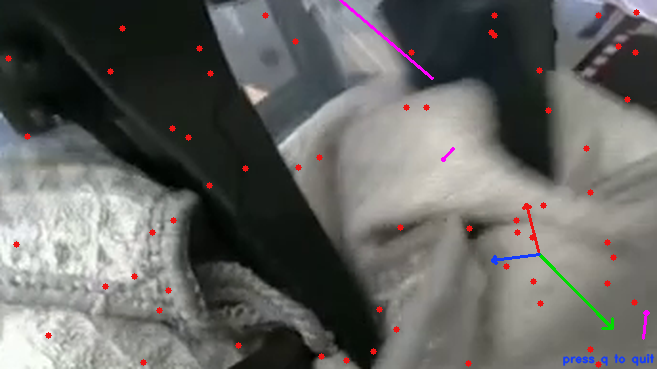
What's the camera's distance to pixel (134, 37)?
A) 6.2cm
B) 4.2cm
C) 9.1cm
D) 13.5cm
C

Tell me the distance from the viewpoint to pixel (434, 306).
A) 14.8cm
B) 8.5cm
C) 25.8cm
B

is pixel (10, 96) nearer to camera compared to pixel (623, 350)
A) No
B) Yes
A

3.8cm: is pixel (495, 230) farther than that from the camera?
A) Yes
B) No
A

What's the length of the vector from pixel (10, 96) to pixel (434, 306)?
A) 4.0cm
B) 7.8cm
B

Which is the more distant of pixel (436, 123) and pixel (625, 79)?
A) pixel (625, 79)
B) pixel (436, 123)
A

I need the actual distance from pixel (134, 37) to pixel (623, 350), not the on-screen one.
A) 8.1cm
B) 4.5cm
A

